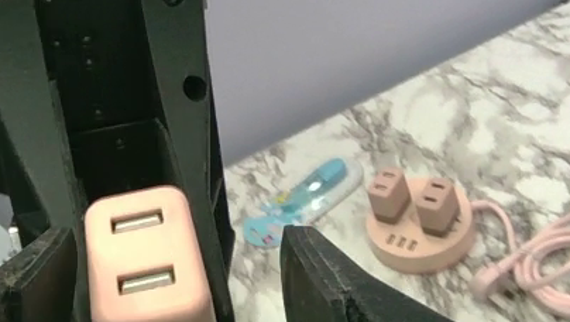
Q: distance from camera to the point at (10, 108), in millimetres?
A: 178 mm
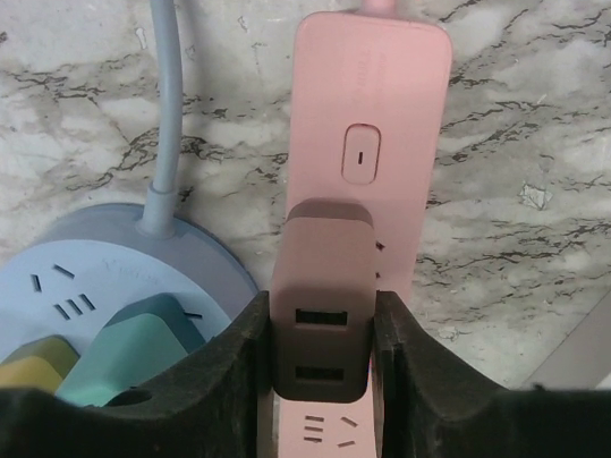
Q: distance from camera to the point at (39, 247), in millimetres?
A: 181 mm
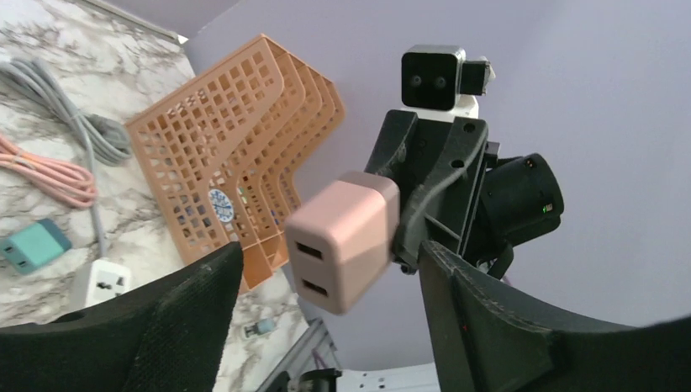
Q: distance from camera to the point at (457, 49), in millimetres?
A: 256 mm
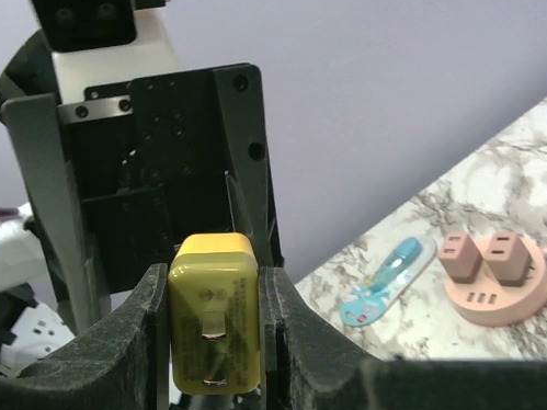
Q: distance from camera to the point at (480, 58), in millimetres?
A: 760 mm
